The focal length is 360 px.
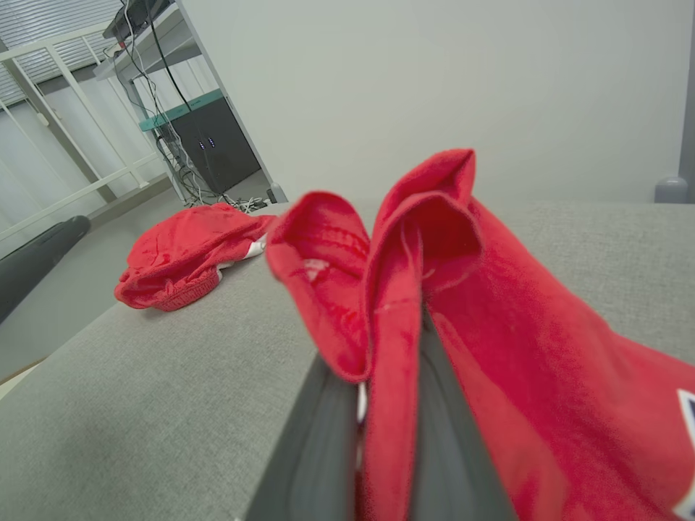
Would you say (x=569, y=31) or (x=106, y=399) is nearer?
(x=106, y=399)

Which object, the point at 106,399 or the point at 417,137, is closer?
the point at 106,399

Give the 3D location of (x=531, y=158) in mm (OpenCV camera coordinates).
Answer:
(308, -172, 559)

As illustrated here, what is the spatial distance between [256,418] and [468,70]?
0.571 meters

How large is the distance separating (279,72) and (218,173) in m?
1.414

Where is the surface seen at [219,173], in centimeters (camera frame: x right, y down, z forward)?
(-73.4, -50.7, 210.8)

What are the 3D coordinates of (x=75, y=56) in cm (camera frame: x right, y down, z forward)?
(-179.1, -134.4, 240.4)

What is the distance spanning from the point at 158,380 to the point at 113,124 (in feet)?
9.549

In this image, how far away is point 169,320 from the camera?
0.373 meters

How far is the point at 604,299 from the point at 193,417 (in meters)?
0.271

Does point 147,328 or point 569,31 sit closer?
point 147,328

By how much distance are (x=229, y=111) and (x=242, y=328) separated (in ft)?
6.879

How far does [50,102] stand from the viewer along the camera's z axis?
2400mm

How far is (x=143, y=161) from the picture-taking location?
8.958 feet

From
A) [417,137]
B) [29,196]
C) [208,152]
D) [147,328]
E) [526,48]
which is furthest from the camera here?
[29,196]

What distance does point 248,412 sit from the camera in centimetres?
22.8

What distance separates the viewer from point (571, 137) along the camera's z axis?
1.638ft

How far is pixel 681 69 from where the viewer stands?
370mm

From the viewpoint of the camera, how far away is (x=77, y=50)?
7.887 ft

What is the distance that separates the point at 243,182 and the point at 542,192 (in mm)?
1883

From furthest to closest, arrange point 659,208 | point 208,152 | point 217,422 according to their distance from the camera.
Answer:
point 208,152 > point 659,208 > point 217,422

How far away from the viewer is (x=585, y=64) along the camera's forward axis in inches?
17.04

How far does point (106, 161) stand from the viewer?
2660 mm
